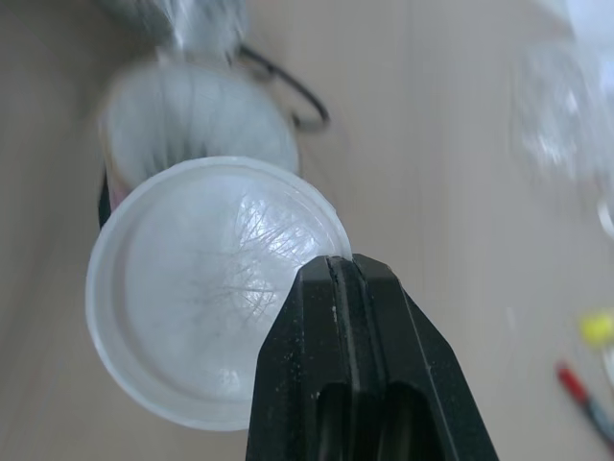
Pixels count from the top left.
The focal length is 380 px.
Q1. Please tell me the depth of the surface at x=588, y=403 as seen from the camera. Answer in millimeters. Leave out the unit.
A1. 402

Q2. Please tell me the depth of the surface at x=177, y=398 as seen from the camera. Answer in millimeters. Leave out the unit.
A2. 97

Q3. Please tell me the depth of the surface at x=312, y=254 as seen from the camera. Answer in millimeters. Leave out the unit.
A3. 110

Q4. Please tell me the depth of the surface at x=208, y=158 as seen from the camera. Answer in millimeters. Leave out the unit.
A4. 101

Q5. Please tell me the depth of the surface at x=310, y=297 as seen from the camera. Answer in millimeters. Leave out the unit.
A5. 71

